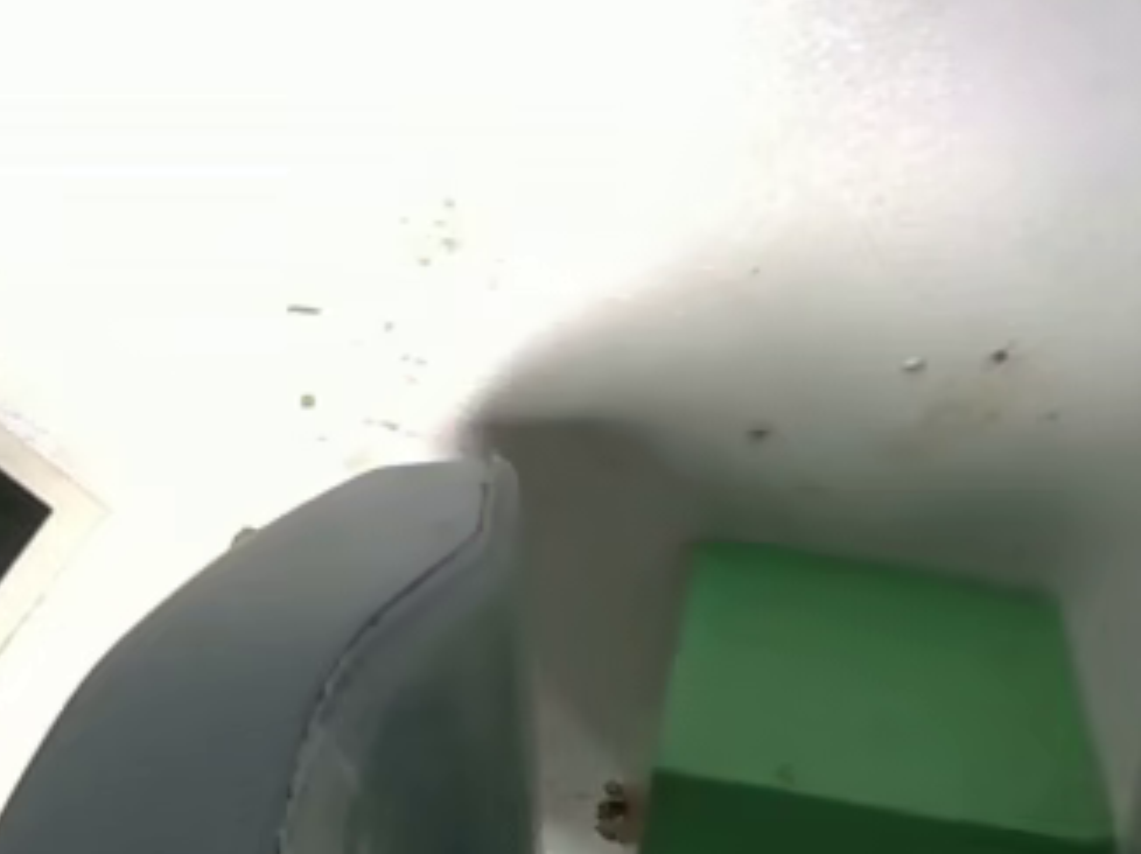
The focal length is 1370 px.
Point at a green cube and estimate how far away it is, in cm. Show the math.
Location: (880, 810)
Endpoints: (655, 771), (1112, 840)
Size in the image = sqrt((1112 - 655)^2 + (840 - 771)^2) = 462 px
True size ≈ 3.8 cm
Distance = focal length * true size / size in the image = 1370 * 3.8 / 462 = 11.3 cm
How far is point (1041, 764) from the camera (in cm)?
11.9
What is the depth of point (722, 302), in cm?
13.5
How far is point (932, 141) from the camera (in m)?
0.122
